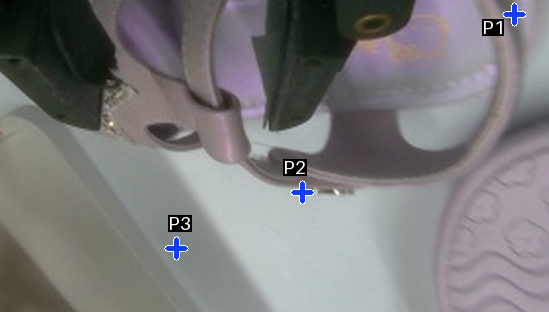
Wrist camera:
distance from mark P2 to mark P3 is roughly 88 mm
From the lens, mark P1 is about 119 mm away.
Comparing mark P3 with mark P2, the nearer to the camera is mark P2.
